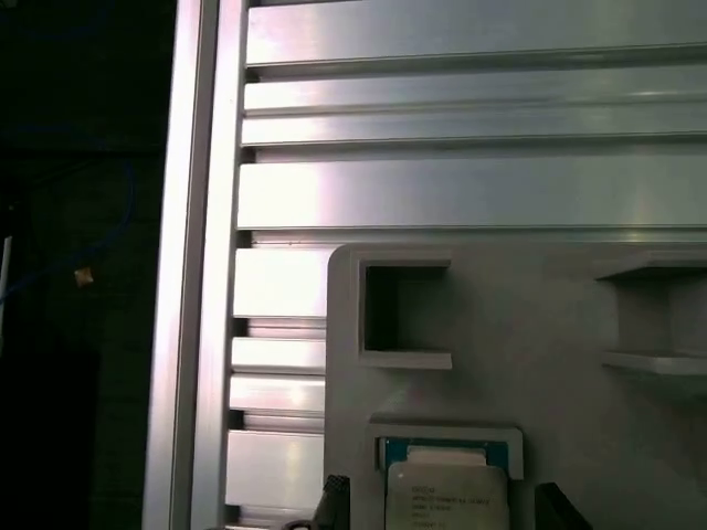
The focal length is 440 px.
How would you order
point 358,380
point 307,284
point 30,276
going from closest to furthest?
point 358,380 → point 307,284 → point 30,276

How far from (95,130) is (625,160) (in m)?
1.264

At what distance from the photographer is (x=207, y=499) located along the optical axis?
0.606 feet

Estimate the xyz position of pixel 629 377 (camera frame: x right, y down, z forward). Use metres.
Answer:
(0.104, 0.040, 0.164)

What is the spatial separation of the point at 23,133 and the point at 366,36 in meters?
1.309

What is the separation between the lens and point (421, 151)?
19.4 cm

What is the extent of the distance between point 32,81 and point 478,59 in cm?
138.5

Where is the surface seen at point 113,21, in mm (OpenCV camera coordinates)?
(-640, -663, 1145)

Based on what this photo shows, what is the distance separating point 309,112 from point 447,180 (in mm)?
68

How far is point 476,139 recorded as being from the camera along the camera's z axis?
0.630ft

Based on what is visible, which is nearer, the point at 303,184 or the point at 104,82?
the point at 303,184

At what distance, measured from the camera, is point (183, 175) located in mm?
190

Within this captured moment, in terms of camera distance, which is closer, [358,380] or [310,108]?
[358,380]

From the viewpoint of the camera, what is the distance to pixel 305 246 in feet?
0.628

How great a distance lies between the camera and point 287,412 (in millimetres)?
186

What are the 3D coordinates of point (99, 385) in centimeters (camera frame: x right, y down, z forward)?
(-62.1, 27.9, 105.6)

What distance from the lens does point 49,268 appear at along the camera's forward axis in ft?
3.549

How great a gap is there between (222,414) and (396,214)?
0.113m

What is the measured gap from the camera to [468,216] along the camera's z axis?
0.609 ft

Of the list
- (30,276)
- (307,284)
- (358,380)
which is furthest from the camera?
(30,276)

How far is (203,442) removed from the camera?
0.185 meters

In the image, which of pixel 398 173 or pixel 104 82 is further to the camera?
pixel 104 82

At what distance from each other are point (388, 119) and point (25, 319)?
1.218m
